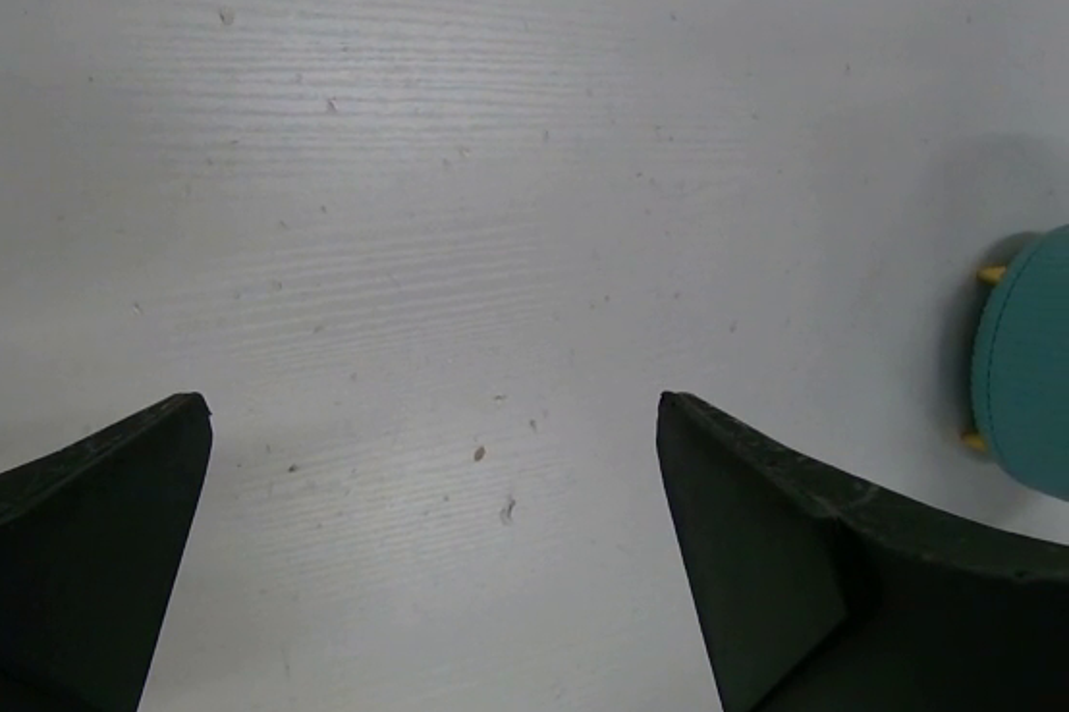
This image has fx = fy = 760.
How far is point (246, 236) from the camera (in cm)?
24.2
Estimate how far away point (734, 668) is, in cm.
11.0
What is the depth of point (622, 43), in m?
0.29
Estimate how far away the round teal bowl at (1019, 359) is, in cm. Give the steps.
Actual size ≈ 11.4 cm
Edge pixels: (1019, 253), (1019, 481)
Apparent size = 481 - 253 = 228 px
Distance = focal length × actual size / apparent size = 760 × 11.4 / 228 = 38.0 cm
